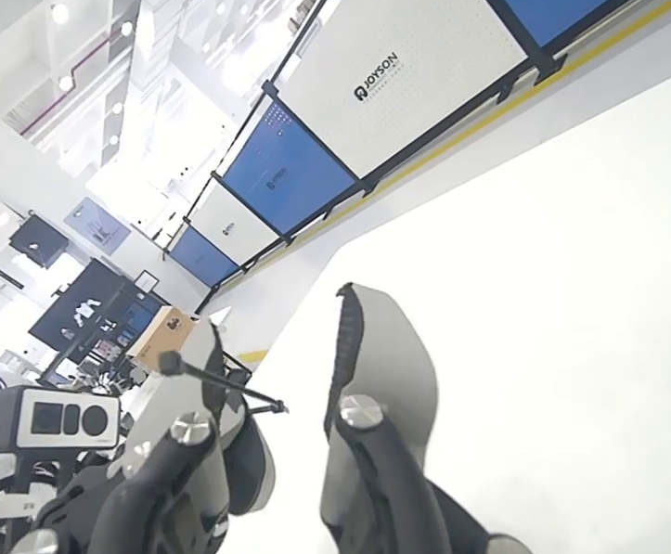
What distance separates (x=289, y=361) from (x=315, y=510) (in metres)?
0.259

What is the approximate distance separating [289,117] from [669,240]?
2.759 m

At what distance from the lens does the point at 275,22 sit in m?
5.303

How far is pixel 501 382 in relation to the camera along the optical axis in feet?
0.941

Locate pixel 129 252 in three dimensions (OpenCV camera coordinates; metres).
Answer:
(-2.014, -0.214, 3.897)

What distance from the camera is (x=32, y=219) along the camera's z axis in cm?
342.5

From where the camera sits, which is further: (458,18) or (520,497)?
(458,18)

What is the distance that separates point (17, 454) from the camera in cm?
18.0

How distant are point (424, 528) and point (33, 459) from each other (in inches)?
8.22

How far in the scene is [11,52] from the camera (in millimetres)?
3898

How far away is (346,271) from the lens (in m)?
0.639

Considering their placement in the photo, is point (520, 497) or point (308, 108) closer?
point (520, 497)

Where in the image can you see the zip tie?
(227, 387)

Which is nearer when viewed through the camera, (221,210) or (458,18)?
(458,18)

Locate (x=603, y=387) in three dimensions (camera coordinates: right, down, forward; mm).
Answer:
(147, 63, 235)

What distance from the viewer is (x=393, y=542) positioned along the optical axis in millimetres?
61

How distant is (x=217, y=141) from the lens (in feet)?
17.608

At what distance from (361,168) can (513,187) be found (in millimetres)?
2490
